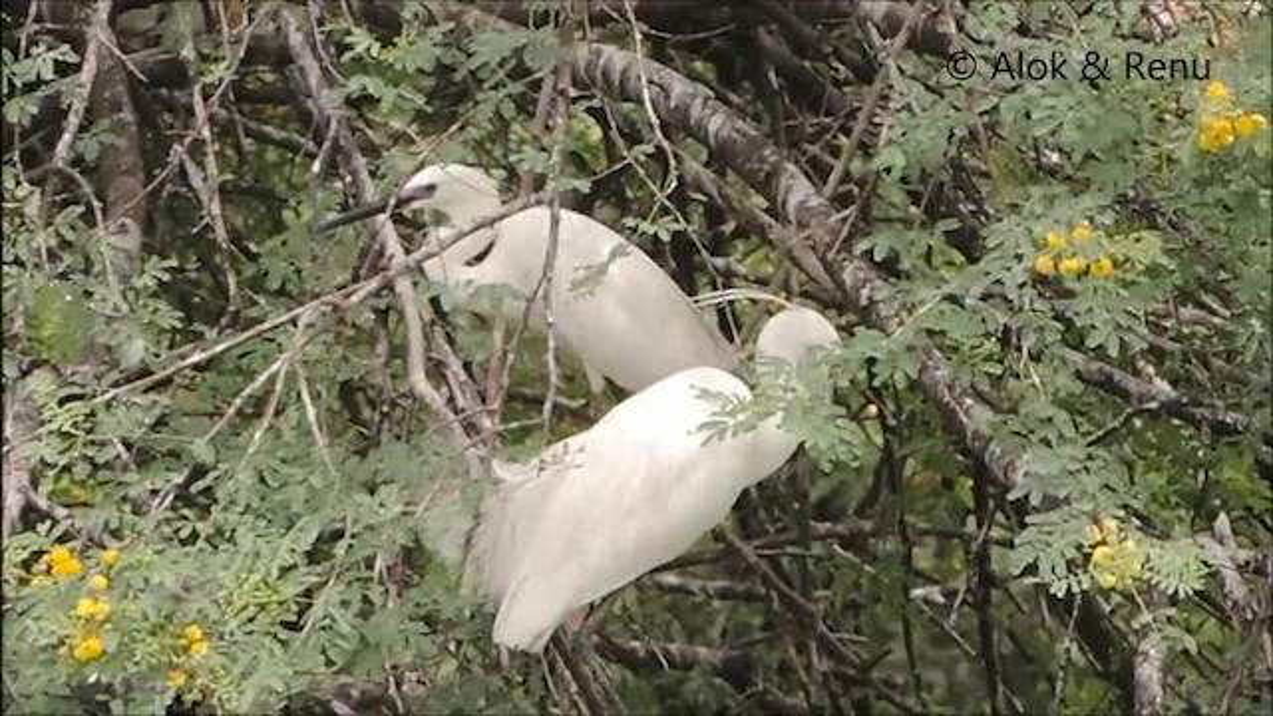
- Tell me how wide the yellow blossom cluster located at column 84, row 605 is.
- 0.2 ft.
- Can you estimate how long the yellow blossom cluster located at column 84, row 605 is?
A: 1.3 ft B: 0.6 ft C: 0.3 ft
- C: 0.3 ft
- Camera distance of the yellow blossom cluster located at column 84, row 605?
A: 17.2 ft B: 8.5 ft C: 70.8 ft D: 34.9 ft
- B: 8.5 ft
